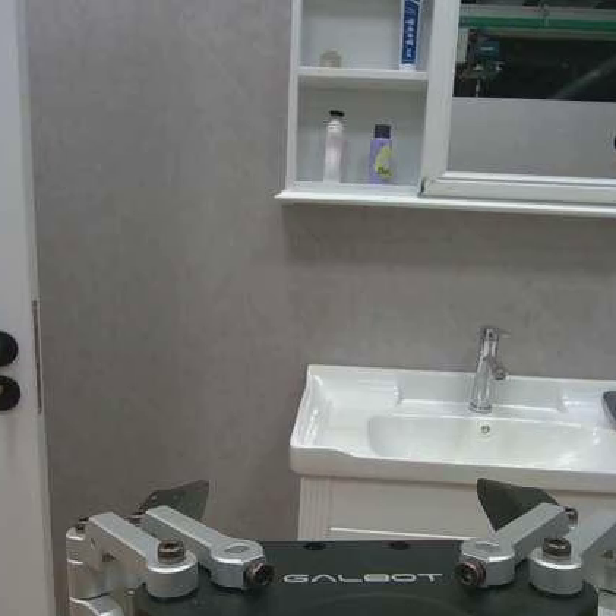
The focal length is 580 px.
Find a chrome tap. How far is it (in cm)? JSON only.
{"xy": [489, 365], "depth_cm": 123.5}
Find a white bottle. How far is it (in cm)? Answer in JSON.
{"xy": [335, 125], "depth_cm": 117.6}
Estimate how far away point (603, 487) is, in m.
0.873
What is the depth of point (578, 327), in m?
1.297
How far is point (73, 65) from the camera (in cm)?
124.7
